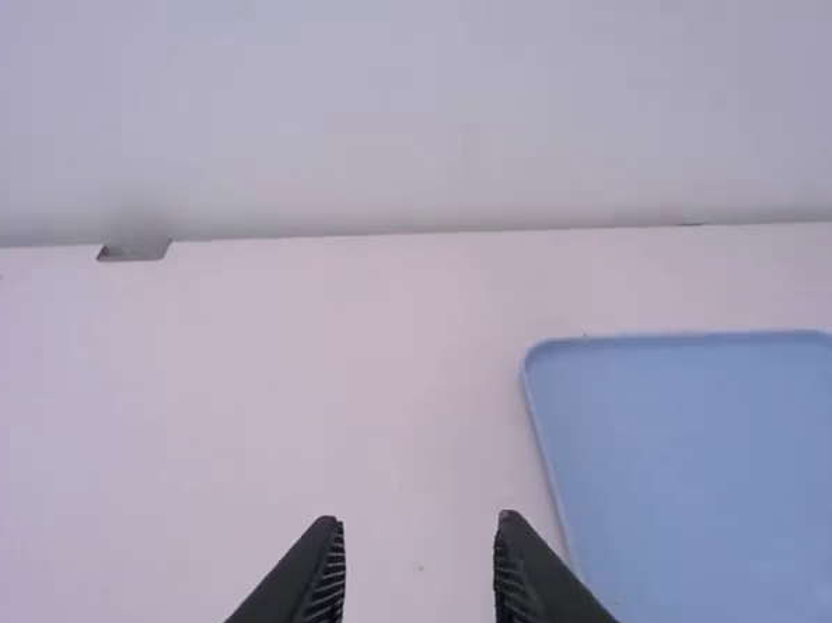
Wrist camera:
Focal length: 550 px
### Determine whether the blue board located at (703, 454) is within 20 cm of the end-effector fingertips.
no

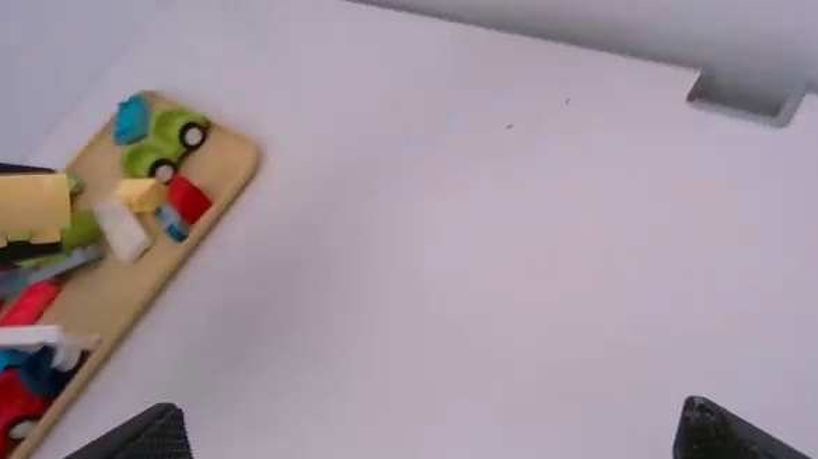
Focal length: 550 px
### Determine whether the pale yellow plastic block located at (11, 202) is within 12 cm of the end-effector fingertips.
no

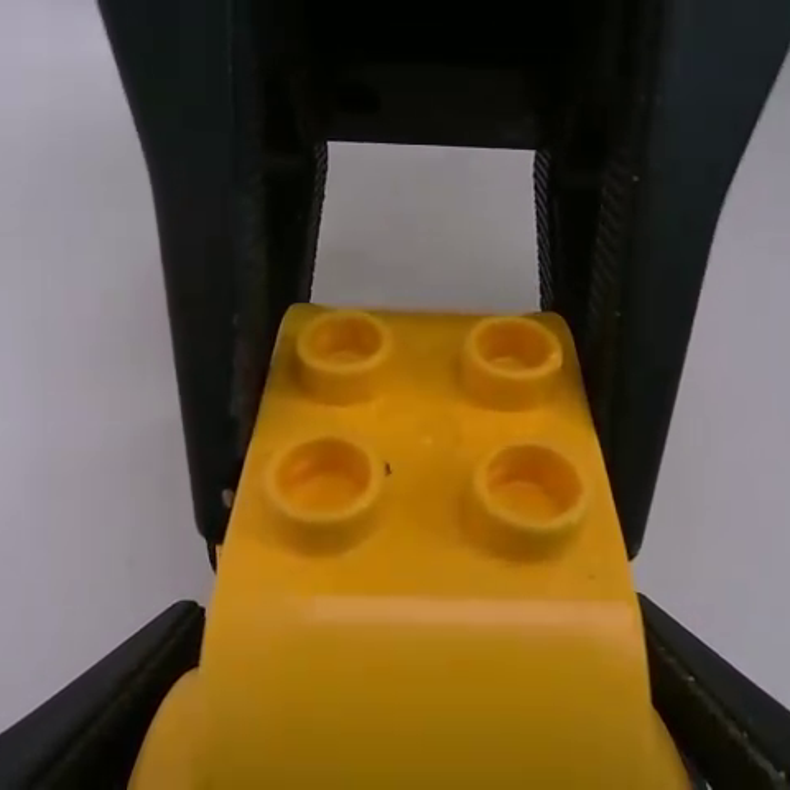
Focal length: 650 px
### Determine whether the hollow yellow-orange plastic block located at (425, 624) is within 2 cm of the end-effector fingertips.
no

